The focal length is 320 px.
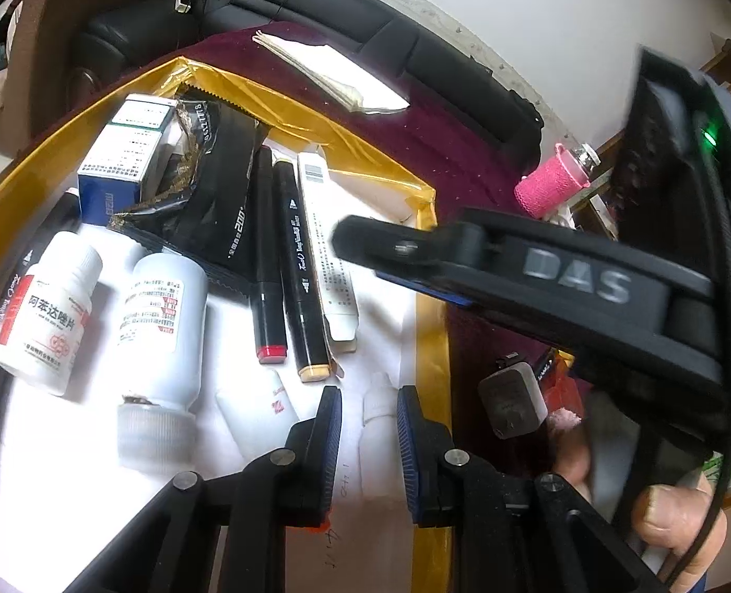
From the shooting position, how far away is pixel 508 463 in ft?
0.676

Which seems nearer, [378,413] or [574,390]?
[378,413]

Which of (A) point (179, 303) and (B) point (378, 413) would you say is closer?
(A) point (179, 303)

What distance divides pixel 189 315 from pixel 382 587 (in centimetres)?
15.8

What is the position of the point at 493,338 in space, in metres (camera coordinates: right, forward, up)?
(0.112, 0.265, -0.036)

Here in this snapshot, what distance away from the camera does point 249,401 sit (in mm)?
116

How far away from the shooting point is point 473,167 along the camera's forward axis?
18.34 inches

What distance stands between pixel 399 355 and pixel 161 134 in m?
0.185

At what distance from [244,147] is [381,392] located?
14.9 centimetres

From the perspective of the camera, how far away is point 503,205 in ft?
1.518

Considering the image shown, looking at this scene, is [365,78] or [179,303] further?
[365,78]

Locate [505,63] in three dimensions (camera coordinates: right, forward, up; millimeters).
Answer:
(702, 1192, 1193)

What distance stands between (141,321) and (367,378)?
0.388 ft

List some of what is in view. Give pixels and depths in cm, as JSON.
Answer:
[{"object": "blue-white box", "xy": [123, 155], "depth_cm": 10.5}, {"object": "black pouch", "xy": [213, 196], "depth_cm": 12.7}, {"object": "grey adaptor", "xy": [509, 406], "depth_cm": 20.3}, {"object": "small white dropper bottle", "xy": [380, 431], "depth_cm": 14.2}, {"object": "small white vial", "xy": [260, 409], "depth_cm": 11.6}, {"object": "yellow-rimmed tray", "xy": [430, 345], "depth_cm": 16.9}]

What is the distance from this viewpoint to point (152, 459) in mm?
73

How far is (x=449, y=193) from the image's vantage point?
35.7 cm

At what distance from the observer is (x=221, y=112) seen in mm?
149

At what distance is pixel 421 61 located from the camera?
1.083 meters
